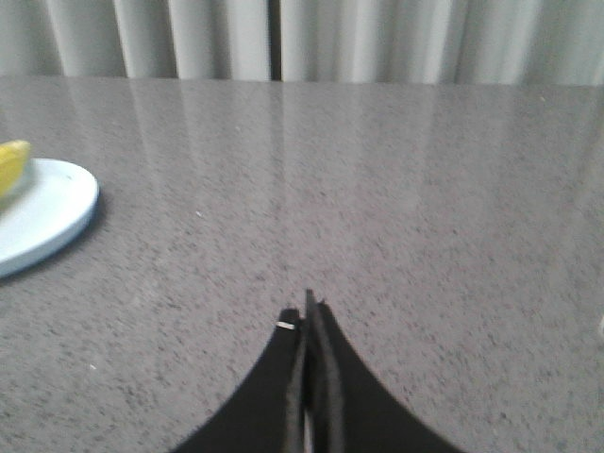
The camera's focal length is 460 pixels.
1. The spot at [278, 211] or the spot at [323, 362]: which one is nearer the camera?
spot at [323, 362]
2. If you measured straight from the spot at [361, 268] to the spot at [278, 211] with a ruler, what would you get? Answer in cm. A rough figure will do. Digits only.
10
3. How far away from the viewer does the spot at [517, 118] sit? Answer in cm. A rough figure will do. Digits only.
60
4. distance the spot at [102, 134] and the spot at [15, 338]
Answer in cm. A rough figure will do. Digits only.
33
5. Do you think the spot at [589, 316] or the spot at [102, 134] is closer to the camera?
spot at [589, 316]
6. What's the range from the camera to the spot at [15, 338]? Answer in cm. A rough figure will do. Digits only.
29
7. How far is the spot at [361, 268] from me, looking through this camera? Answer in cm. A rough figure will do. Digits only.
35
